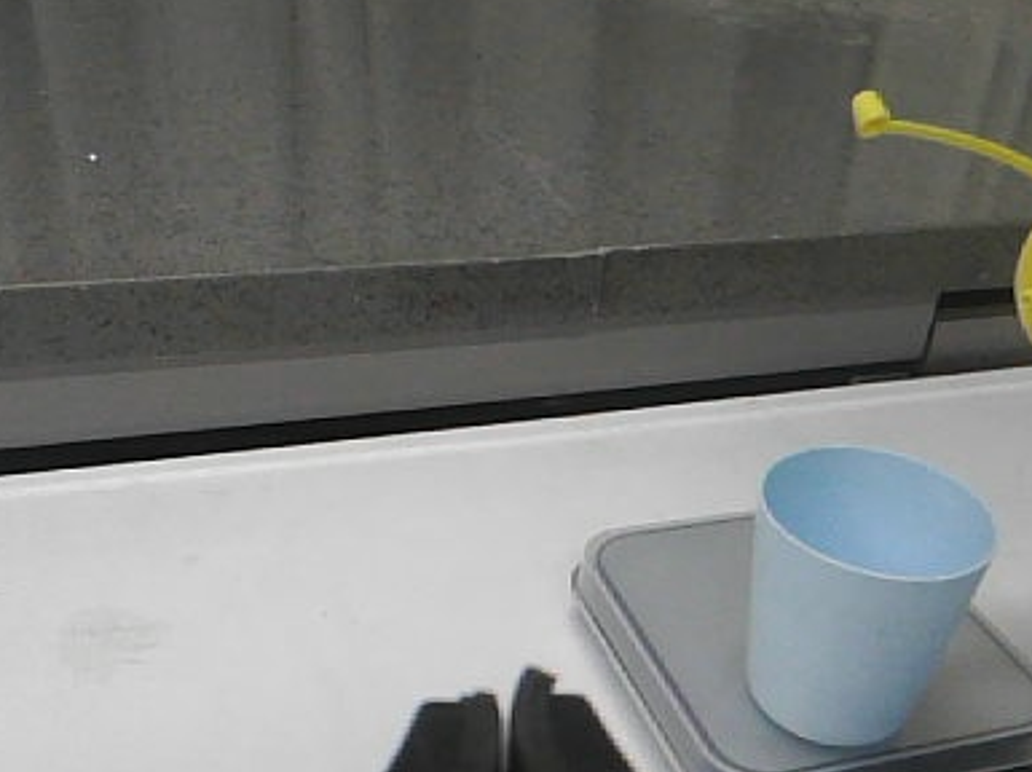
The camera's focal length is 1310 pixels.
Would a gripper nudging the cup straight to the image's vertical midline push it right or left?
left
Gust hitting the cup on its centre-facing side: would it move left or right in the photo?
right
